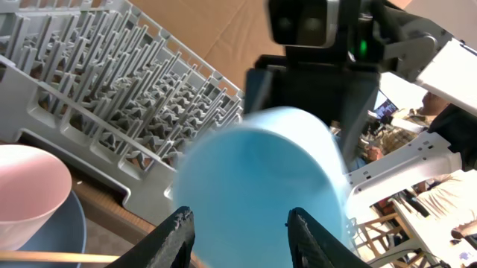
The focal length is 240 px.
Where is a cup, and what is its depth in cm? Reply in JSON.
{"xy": [35, 177], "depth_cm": 22.0}
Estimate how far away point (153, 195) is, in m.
0.328
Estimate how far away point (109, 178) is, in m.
0.316
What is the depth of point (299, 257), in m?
0.079
